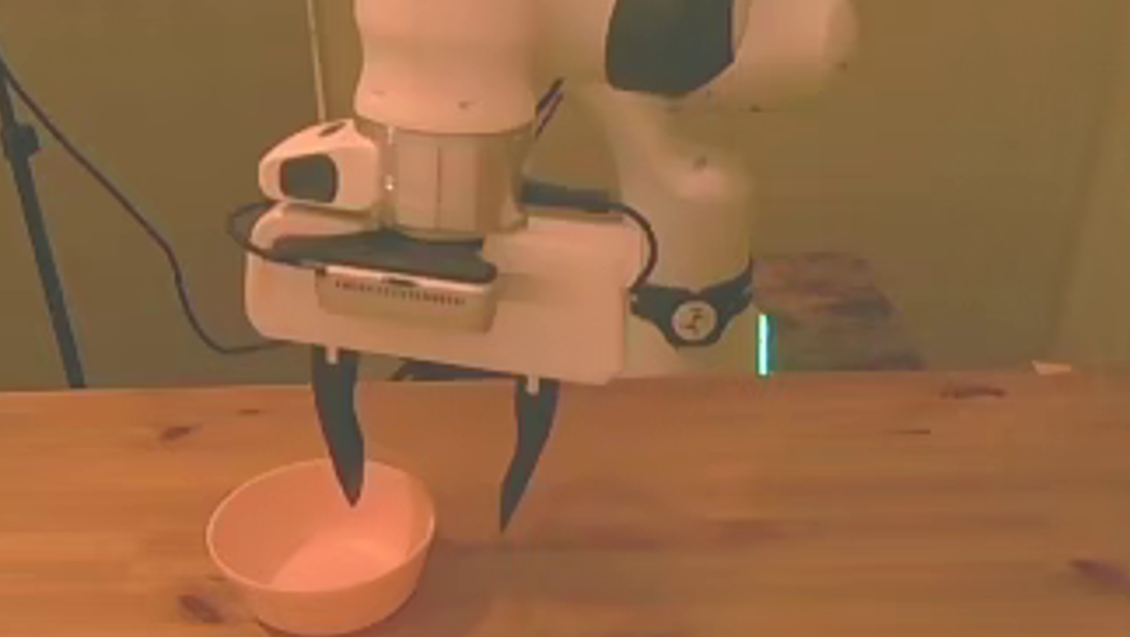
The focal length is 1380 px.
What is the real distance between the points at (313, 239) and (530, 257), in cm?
11.2
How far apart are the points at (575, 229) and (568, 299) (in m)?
0.034
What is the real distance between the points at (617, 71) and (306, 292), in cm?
19.1
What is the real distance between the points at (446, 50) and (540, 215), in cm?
9.9
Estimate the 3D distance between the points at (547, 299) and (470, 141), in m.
0.091
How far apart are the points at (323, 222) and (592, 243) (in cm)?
13.3
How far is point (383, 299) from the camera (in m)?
0.702
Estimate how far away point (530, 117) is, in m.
0.653
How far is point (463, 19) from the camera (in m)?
0.605
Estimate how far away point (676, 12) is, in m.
0.651
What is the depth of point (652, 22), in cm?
65.7
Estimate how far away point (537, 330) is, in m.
0.690
